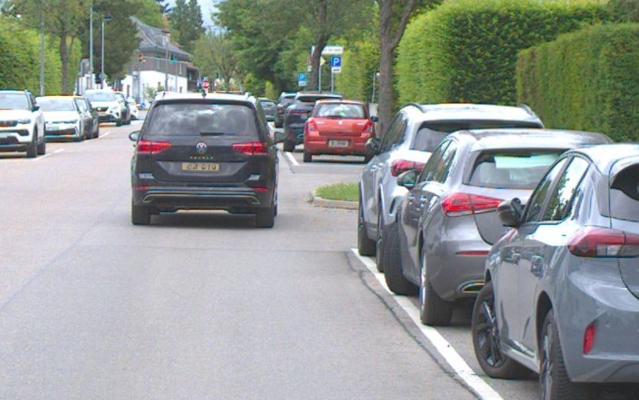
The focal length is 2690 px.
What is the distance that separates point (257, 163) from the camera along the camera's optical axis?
3208cm

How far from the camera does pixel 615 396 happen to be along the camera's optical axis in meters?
13.4

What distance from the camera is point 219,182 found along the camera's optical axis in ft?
105

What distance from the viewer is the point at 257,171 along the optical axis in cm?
3206

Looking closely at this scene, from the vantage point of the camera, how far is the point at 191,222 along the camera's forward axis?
1271 inches

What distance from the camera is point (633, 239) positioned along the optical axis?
43.9 ft

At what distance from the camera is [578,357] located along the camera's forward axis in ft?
43.8

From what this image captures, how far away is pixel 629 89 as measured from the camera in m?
35.7

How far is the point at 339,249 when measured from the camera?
28.3 m

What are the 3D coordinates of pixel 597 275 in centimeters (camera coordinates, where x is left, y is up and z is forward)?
(-137, -37, 1336)
